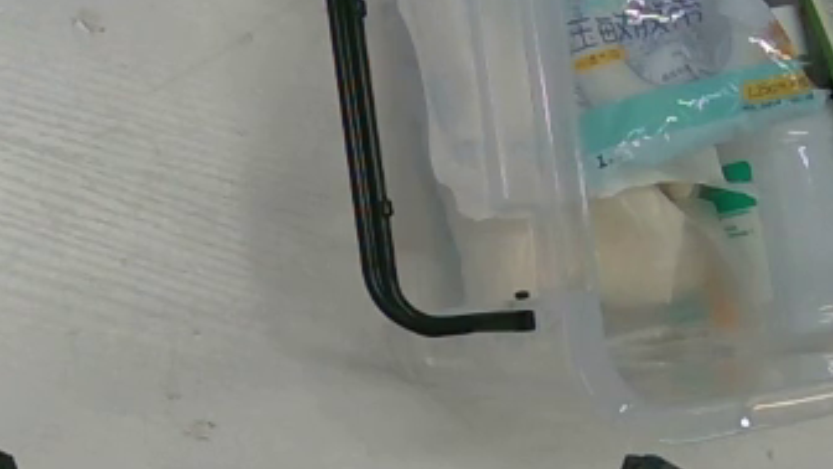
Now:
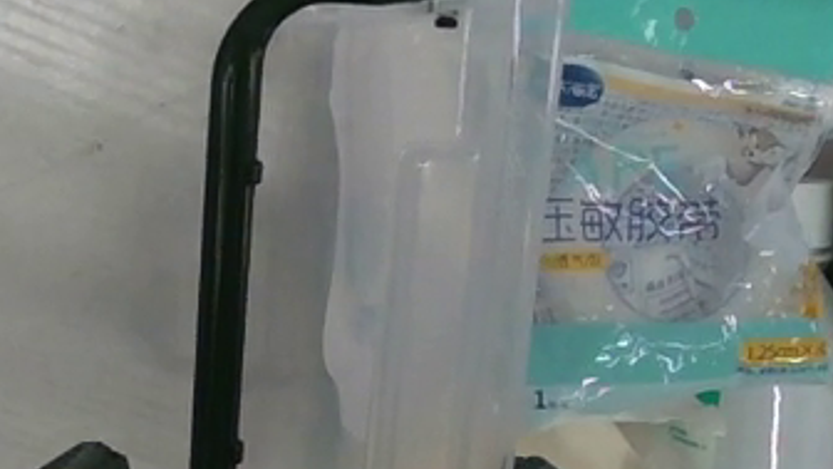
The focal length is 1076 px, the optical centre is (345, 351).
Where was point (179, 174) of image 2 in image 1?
[307, 56]
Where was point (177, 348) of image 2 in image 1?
[321, 188]
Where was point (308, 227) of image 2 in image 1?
[406, 90]
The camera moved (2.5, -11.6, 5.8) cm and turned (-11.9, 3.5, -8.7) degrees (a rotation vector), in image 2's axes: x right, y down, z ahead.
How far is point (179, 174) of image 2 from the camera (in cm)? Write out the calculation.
Match in image 1: (307, 56)
Lens distortion: small
Without the rotation = (307, 56) rotated by (11.9, -3.5, 8.7) degrees = (302, -211)
Parallax in y = -211 - 174 = -385 px
Pixels from centre = -211 - 351 = -562 px
Depth = (focal length * move down - pixels from centre * move ahead) / parallax = (1076 * (-11.6) - (-562) * 5.8) / (-385) = (-12481.6 - (-3259.6)) / (-385) = -9222 / (-385) = 24.0 cm
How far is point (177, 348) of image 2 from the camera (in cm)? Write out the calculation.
Match in image 1: (321, 188)
Lens distortion: small
Without the rotation = (321, 188) rotated by (11.9, -3.5, 8.7) degrees = (296, -59)
Parallax in y = -59 - 348 = -407 px
Pixels from centre = -59 - 351 = -410 px
Depth = (focal length * move down - pixels from centre * move ahead) / parallax = (1076 * (-11.6) - (-410) * 5.8) / (-407) = (-12481.6 - (-2378)) / (-407) = -10103.6 / (-407) = 24.8 cm
